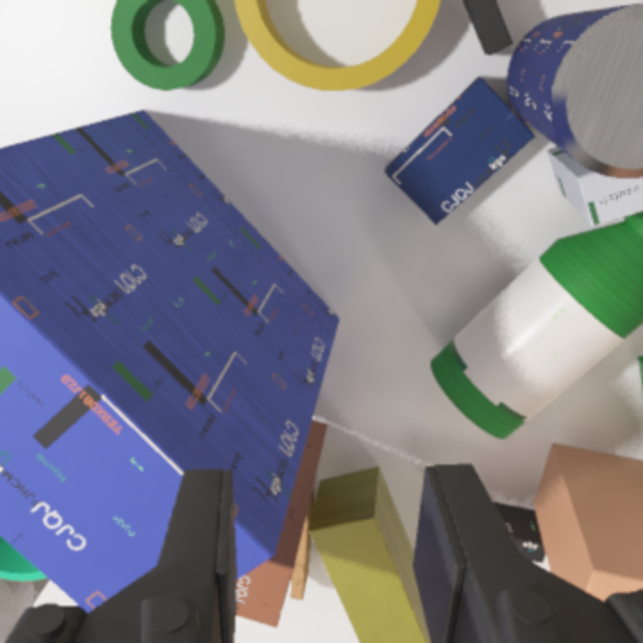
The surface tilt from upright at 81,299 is 0 deg.
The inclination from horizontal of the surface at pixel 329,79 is 0 deg.
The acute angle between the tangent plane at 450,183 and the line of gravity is 90 deg.
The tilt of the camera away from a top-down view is 23 deg.
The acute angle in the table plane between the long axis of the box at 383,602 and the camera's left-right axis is 69 deg.
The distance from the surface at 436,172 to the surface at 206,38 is 13.1 centimeters.
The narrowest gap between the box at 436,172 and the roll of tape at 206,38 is 10.3 centimeters.
